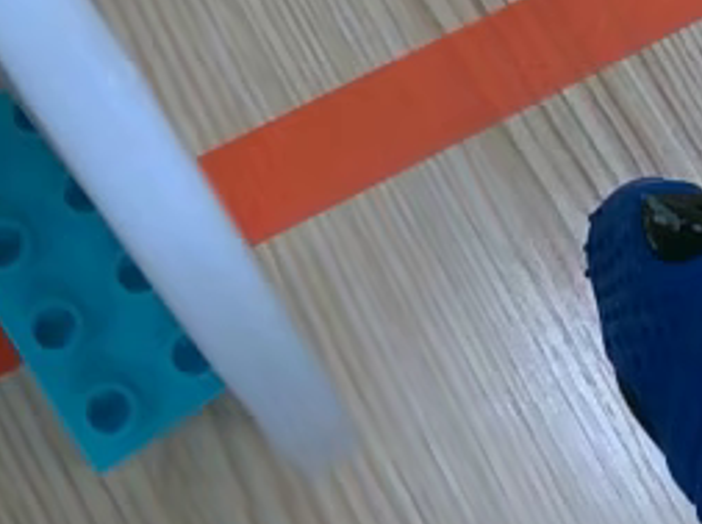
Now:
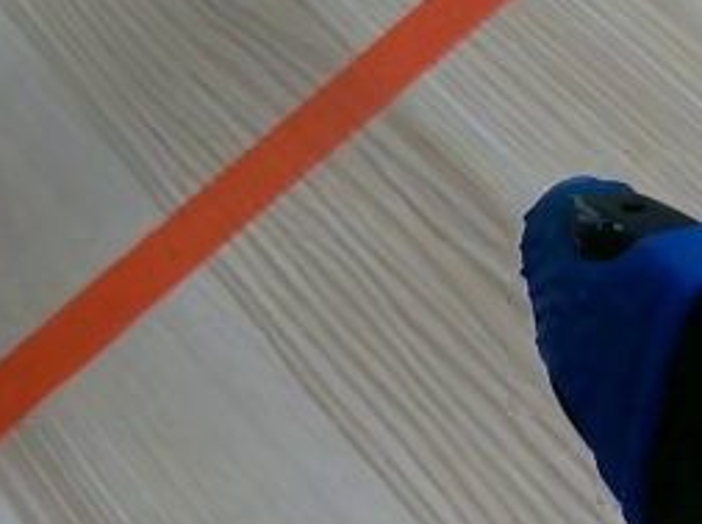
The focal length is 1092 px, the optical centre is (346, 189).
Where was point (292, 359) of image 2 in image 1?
out of view
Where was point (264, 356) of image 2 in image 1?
out of view
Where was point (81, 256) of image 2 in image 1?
out of view
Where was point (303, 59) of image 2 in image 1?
out of view
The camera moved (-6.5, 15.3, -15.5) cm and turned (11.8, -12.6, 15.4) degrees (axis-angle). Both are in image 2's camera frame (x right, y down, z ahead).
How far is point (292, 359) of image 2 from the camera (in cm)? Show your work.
In image 1: out of view, so can't triangulate
Depth ≈ 31.8 cm
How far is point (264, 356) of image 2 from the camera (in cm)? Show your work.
In image 1: out of view, so can't triangulate
Depth ≈ 32.0 cm
